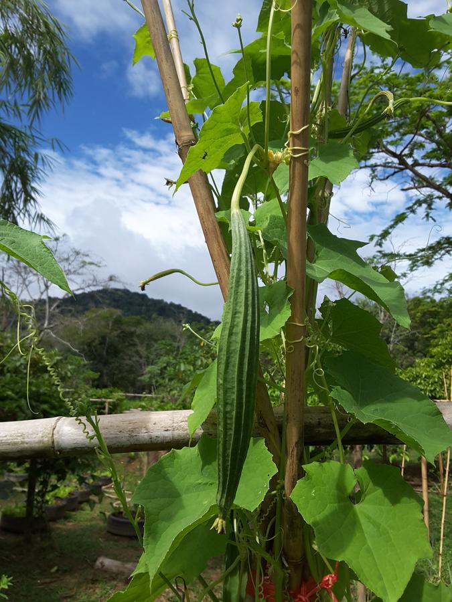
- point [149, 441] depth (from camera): 47.1 inches
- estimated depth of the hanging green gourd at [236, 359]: 32.8 inches
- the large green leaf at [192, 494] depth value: 40.1 inches
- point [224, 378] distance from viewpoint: 32.7 inches
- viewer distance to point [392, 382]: 42.1 inches
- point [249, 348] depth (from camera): 32.9 inches
